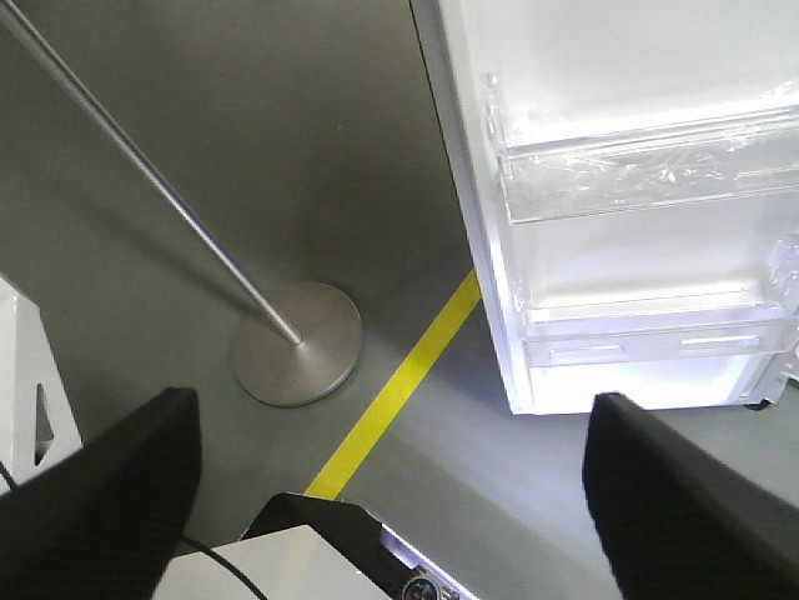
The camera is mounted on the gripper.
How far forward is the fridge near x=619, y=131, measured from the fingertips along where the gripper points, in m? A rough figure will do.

About 0.38 metres.

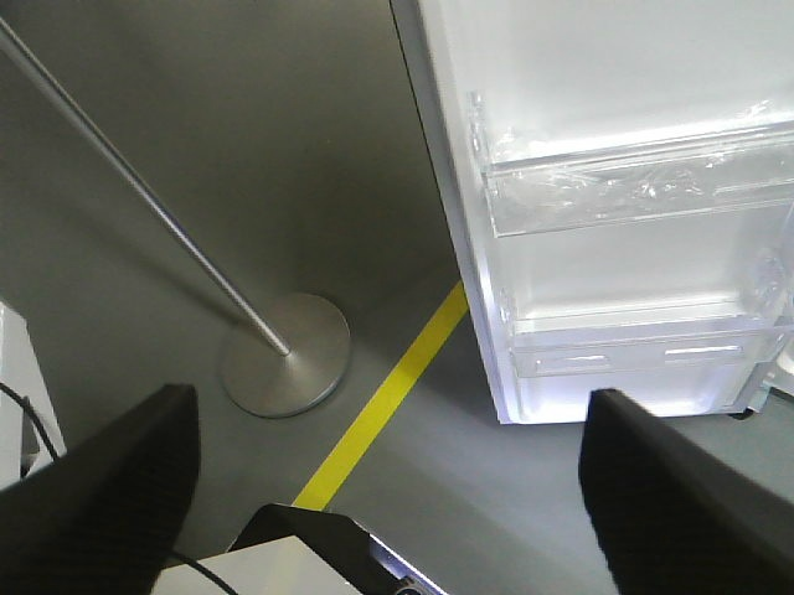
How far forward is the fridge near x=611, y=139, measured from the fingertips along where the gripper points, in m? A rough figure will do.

About 0.40 metres.

